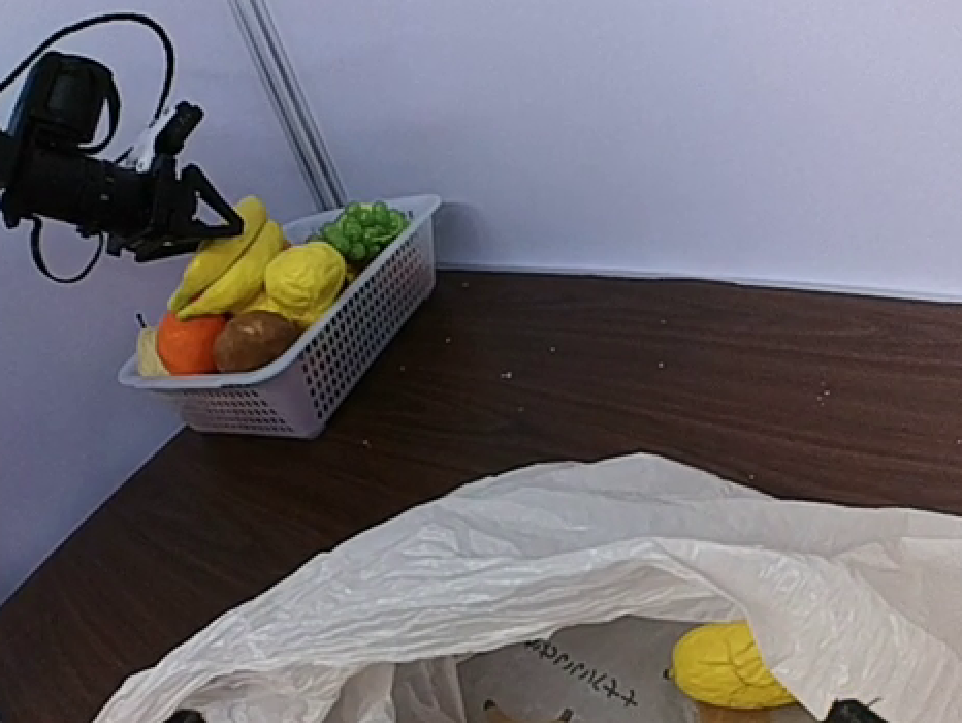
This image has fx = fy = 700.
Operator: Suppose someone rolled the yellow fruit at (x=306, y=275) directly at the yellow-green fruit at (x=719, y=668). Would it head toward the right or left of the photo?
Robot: right
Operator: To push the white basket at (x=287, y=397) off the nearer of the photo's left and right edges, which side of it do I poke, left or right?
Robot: right
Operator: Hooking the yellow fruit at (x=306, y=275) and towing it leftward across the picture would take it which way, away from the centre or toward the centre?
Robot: away from the centre
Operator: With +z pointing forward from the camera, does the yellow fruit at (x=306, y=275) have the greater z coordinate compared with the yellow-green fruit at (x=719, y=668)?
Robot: yes
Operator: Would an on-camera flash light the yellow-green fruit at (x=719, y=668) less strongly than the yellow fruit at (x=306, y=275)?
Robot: no
